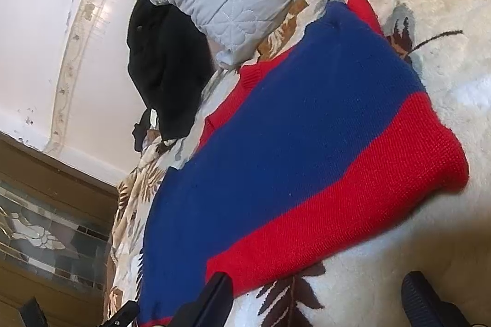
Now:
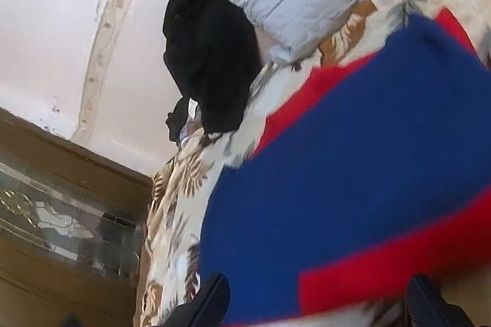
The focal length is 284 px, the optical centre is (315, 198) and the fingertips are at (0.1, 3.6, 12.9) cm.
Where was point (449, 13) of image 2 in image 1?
out of view
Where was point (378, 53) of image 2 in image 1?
[298, 43]
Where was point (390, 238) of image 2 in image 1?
[282, 214]
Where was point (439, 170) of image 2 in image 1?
[323, 139]
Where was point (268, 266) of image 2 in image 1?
[188, 256]
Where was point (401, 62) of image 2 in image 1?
[313, 47]
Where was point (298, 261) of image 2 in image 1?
[212, 248]
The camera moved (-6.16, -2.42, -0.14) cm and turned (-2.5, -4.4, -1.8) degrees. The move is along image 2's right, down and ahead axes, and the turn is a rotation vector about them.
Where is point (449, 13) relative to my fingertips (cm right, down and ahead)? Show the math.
Match in image 1: out of view, so can't triangulate
Depth by eye ≈ 20.2 cm
Right of the camera ≈ 12.6 cm
Down from the camera ≈ -17.4 cm
Offset = (right, down, depth) − fingertips = (12.6, -17.4, 20.2) − (0.1, 3.6, 12.9) = (12.5, -21.0, 7.3) cm
Would closing now pinch that exact spot? no
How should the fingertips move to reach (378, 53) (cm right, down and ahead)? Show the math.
Match in image 1: (298, 43)
Lens distortion: too large to triangulate
Depth by eye ≈ 27.2 cm
Right of the camera ≈ 6.9 cm
Down from the camera ≈ -15.7 cm
Offset = (right, down, depth) − fingertips = (6.9, -15.7, 27.2) − (0.1, 3.6, 12.9) = (6.8, -19.3, 14.3) cm
Would closing now pinch that exact spot? no
